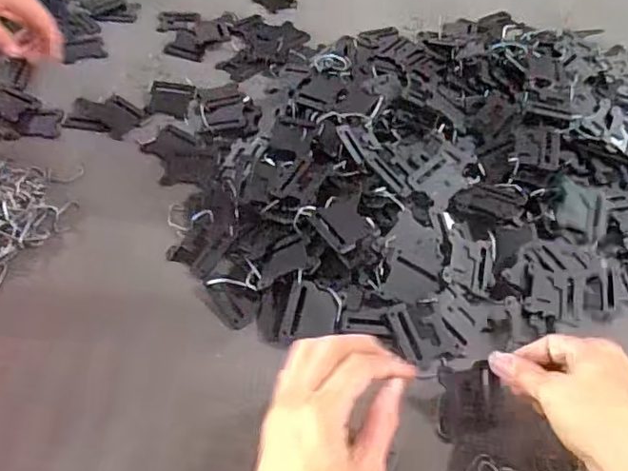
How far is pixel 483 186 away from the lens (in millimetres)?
536

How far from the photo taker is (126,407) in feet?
1.322

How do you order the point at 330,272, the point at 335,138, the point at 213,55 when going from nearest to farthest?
the point at 330,272 → the point at 335,138 → the point at 213,55

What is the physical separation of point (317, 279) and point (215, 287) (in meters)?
0.083

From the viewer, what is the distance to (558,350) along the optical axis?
391mm

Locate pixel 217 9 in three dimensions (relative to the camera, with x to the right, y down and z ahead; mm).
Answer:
(-131, -307, 771)

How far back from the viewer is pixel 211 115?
595 millimetres

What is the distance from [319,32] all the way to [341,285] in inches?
16.41

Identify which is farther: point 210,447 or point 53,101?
point 53,101

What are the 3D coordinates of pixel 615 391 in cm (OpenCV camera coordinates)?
(16.6, 8.6, 32.1)

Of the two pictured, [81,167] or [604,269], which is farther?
[81,167]

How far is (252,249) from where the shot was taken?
0.480m

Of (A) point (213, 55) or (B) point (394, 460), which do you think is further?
(A) point (213, 55)

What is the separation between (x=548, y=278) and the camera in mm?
475

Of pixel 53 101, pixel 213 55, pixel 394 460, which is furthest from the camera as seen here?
pixel 213 55

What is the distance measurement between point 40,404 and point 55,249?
14.1 cm

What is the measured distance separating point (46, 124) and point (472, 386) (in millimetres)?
482

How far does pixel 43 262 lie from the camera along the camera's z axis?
478mm

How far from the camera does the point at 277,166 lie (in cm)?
53.1

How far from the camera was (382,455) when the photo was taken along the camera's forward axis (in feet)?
1.058

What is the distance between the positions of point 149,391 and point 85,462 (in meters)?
0.060

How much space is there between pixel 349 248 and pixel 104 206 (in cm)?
23.1

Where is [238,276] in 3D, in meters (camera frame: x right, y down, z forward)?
(-0.061, 0.033, 0.466)
